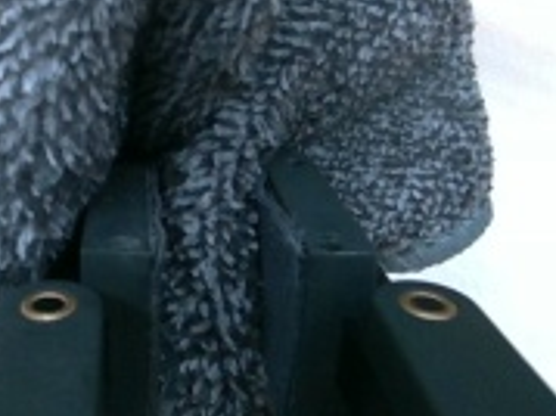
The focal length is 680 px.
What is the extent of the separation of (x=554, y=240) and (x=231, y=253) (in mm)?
114

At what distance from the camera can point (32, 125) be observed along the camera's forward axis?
0.226 ft

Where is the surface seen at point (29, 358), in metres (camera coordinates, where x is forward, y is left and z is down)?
(0.058, 0.022, 0.014)

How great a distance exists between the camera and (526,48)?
0.197 m

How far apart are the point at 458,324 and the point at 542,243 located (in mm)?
114

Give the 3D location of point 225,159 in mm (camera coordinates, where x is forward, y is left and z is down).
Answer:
(89, 7, -6)

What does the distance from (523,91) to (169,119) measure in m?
0.131

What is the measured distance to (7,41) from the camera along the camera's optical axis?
6.6cm

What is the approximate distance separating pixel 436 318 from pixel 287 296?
16mm

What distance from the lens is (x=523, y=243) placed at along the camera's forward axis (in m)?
0.176

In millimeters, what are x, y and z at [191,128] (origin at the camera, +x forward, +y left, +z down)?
(89, 12, -11)

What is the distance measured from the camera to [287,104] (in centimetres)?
9.2

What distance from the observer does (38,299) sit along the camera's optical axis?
0.219 ft

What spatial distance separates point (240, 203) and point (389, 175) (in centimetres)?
2.4

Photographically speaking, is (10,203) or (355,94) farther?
(355,94)

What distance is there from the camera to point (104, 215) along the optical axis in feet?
0.253

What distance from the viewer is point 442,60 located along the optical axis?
0.105 m

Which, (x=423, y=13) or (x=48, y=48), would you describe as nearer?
(x=48, y=48)

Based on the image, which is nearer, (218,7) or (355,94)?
(218,7)

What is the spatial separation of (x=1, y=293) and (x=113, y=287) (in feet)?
0.039

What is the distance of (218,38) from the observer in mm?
80
